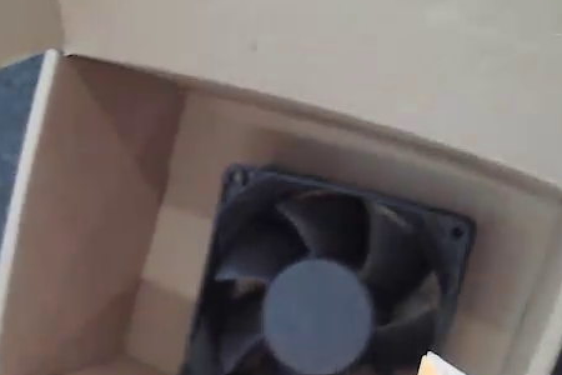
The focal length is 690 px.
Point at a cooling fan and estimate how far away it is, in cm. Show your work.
Location: (331, 285)
Edges: (201, 292), (426, 351)
Size in pixels = √((426 − 201)² + (351 − 292)²) = 233 px
Real size ≈ 8.5 cm
Distance = focal length × real size ÷ size in pixels = 690 × 8.5 ÷ 233 = 25.2 cm
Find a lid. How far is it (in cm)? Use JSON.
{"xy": [450, 50], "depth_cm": 13.9}
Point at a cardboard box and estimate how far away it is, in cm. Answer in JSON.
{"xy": [415, 79], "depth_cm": 14.9}
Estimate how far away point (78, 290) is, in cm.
25.7
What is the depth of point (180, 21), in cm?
17.6
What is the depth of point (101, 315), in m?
0.279
